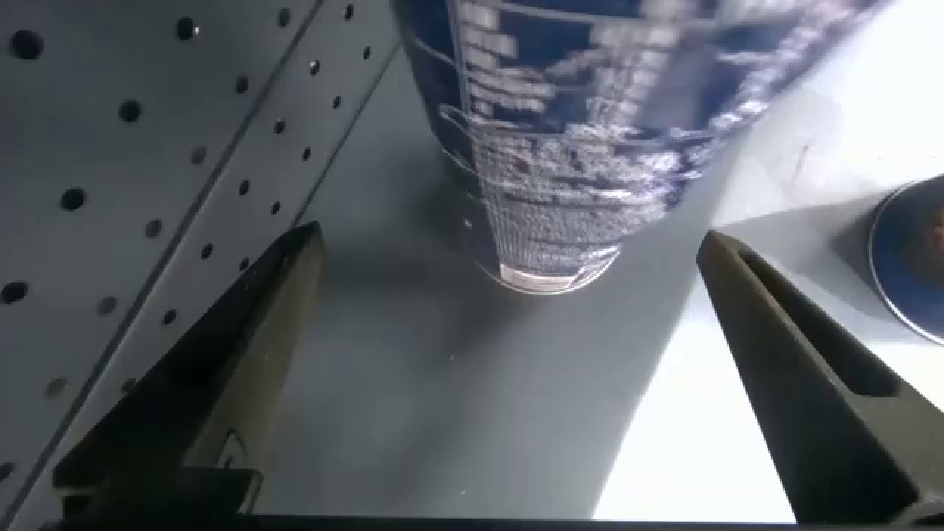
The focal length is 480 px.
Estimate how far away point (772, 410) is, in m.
0.094
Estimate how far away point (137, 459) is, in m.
0.064
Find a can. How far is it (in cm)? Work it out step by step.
Position in the image: (906, 235)
Edges: (905, 185), (905, 325)
Apparent size = 325 − 185 = 140 px
True size ≈ 5.5 cm
Depth = focal length × true size ÷ apparent size = 480 × 5.5 ÷ 140 = 18.9 cm
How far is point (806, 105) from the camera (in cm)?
21.4
